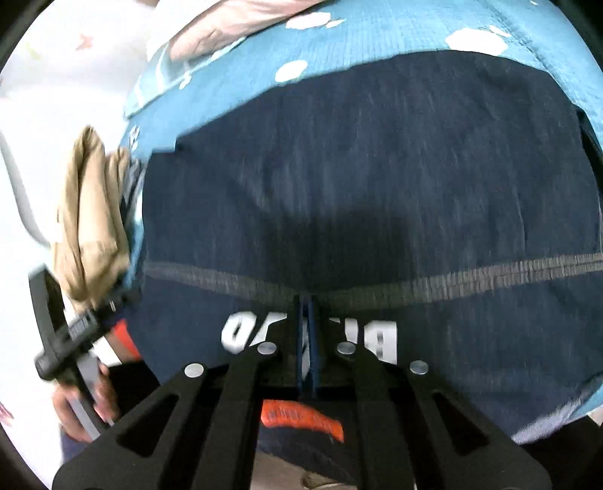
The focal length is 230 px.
Query: Which sits closer to the camera, the point at <314, 92> or the point at <118, 170>, in this frame? Return JSON.
Result: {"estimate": "point at <314, 92>"}
Query: How far back from the lens is the point at <131, 226>, in centimetres? Return JSON.
Result: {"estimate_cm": 31.4}
Query: What's the camera depth reading for the point at <491, 269>, in centimetres? Return JSON.
Result: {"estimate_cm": 8.1}
